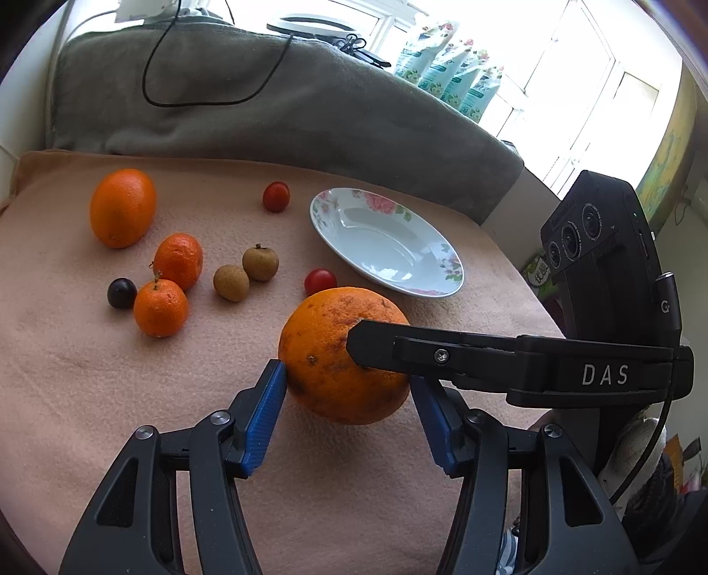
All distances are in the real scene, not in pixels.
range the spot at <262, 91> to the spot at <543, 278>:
33.6 inches
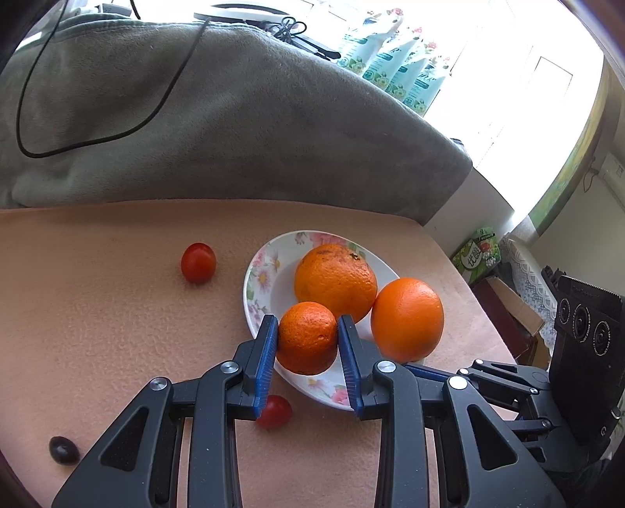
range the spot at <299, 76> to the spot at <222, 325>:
8.7 inches
